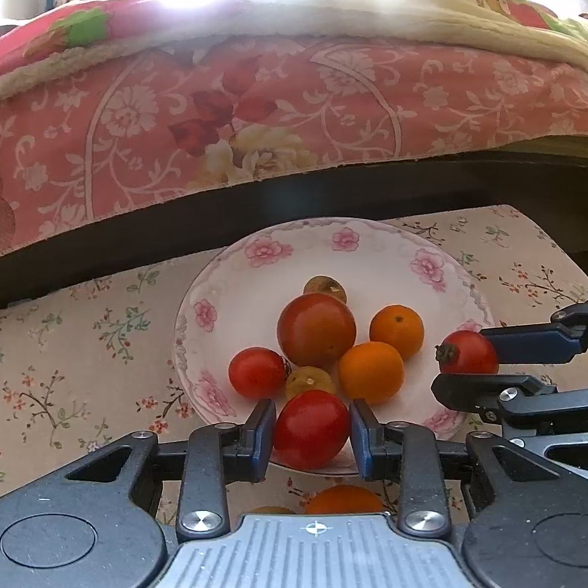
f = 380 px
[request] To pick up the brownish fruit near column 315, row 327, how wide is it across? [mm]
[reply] 41
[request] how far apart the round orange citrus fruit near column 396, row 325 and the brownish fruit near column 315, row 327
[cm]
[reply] 4.6
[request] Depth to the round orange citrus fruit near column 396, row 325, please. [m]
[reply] 0.204
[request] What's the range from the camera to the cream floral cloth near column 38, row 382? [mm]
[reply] 209
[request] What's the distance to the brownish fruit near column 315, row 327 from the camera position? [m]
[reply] 0.193
